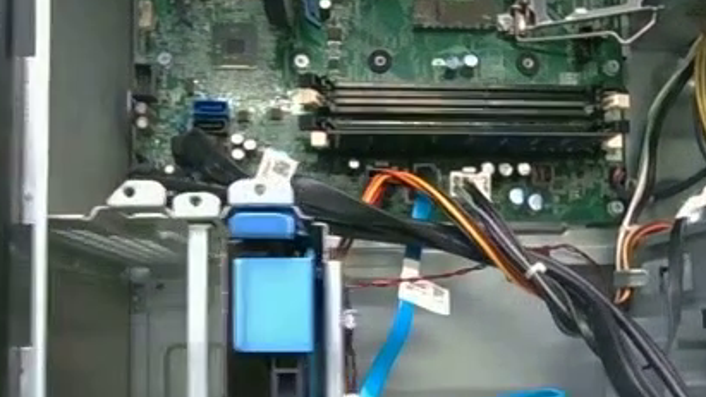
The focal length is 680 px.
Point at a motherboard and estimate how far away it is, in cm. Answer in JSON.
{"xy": [339, 21], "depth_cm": 33.7}
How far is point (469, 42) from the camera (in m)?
0.341
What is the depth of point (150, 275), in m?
0.339
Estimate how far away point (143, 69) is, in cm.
32.3
